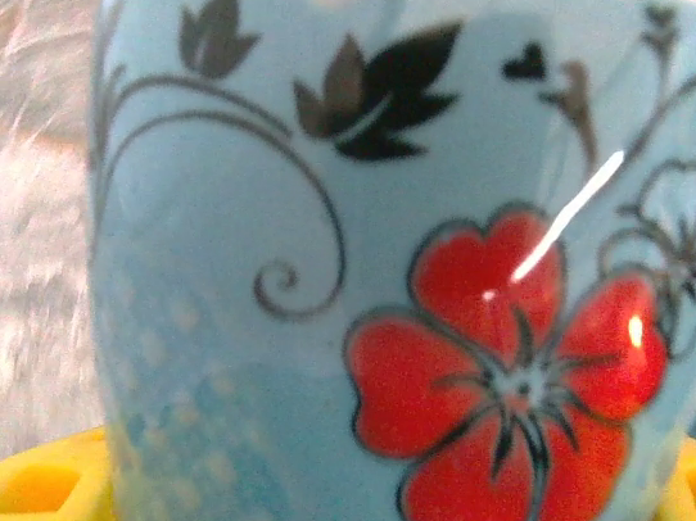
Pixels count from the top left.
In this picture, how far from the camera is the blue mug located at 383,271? Roughly 5 centimeters from the viewpoint.
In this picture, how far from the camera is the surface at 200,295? Roughly 5 centimeters from the viewpoint.
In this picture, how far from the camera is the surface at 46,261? Roughly 13 centimeters from the viewpoint.
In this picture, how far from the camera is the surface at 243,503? Roughly 5 centimeters from the viewpoint.
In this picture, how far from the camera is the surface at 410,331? Roughly 5 centimeters from the viewpoint.
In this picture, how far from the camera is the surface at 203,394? Roughly 5 centimeters from the viewpoint.
